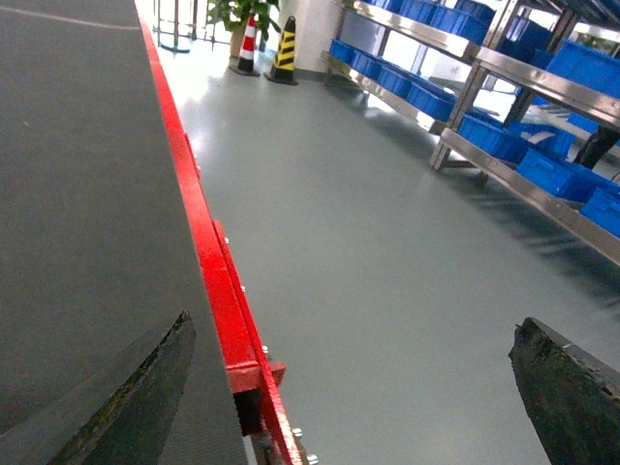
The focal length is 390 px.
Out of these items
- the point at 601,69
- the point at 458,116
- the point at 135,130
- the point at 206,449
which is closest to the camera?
the point at 206,449

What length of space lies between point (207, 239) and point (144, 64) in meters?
0.69

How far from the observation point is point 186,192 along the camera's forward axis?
547 millimetres

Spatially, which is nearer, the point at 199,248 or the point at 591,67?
the point at 199,248

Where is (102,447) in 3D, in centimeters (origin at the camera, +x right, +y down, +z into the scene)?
(-3.6, 3.5, 6.4)

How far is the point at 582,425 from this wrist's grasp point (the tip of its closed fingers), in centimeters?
5.2

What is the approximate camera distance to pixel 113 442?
6.8cm

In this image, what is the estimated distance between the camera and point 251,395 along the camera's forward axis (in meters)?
0.33

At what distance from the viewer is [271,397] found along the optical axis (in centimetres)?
30.7

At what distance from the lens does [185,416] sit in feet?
0.94

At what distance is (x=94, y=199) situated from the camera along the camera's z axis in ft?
1.56

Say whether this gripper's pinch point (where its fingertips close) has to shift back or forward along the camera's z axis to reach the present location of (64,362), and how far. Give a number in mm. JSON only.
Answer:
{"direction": "forward", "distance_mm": 197}

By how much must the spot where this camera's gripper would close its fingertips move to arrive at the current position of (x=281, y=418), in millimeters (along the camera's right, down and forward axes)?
(-36, 113, 195)

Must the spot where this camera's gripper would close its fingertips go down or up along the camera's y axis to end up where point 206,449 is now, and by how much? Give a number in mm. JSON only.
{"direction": "down", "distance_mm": 125}

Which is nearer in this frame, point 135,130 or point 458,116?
point 135,130

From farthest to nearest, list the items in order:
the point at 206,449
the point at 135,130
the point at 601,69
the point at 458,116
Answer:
the point at 458,116 → the point at 601,69 → the point at 135,130 → the point at 206,449

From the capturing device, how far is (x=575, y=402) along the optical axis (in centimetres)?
7.5

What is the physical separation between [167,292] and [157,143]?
34.7cm

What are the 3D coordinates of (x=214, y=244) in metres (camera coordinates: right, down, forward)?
(-0.122, 0.004, 0.460)

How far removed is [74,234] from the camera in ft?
1.36

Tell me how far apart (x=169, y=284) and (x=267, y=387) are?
0.502ft

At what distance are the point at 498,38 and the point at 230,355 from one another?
3004 mm

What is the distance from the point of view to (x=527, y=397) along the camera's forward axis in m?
0.09

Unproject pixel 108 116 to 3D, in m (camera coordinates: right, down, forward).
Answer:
(-0.364, -0.217, 0.666)

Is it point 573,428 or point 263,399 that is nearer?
point 573,428

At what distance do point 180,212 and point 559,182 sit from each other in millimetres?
2463

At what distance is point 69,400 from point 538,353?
0.09 m
